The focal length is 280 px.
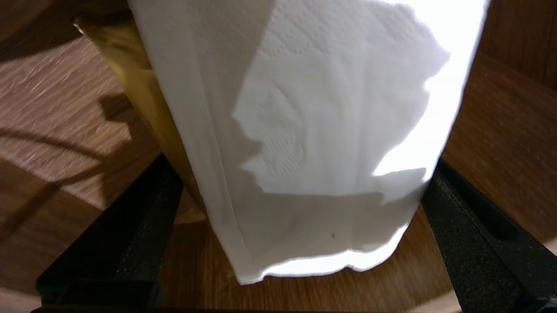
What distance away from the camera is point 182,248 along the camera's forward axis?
0.687 feet

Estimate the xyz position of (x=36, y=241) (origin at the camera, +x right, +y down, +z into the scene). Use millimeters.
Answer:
(-131, 44, 153)

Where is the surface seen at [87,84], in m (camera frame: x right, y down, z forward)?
(-0.096, -0.037, 0.142)

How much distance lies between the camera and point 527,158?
0.125 metres

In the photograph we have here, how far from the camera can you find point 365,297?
6.08 inches

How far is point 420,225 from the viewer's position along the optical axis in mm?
158

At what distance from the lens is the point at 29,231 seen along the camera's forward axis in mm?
152

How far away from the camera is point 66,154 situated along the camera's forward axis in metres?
0.164

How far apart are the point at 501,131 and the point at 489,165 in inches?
0.69

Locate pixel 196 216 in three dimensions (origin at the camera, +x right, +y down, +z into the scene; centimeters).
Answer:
(-6.4, 4.5, 22.6)

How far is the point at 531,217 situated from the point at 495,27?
9.0 centimetres

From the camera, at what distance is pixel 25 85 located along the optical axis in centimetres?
13.6

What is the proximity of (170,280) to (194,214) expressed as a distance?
0.051m

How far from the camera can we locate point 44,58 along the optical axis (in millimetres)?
130

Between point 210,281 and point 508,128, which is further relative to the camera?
point 210,281

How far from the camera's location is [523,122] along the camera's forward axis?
0.131 metres

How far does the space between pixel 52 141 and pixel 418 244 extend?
21.0cm

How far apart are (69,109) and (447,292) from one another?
0.211m

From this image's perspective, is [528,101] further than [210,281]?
No

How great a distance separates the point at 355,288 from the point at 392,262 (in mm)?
25
